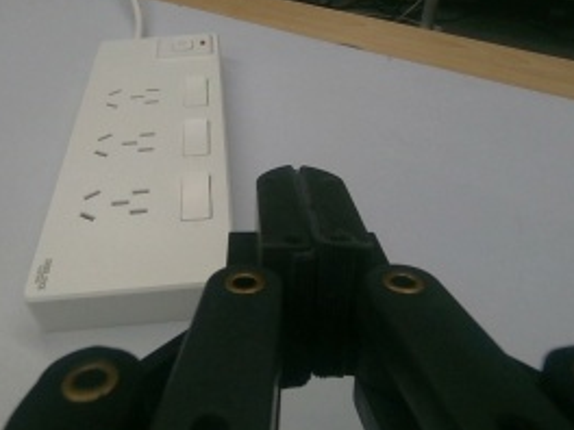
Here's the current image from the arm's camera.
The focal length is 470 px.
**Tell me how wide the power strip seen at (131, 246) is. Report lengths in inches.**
My estimate is 3.3 inches.

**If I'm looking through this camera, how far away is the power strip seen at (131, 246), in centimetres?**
Somewhere near 20.5 centimetres.

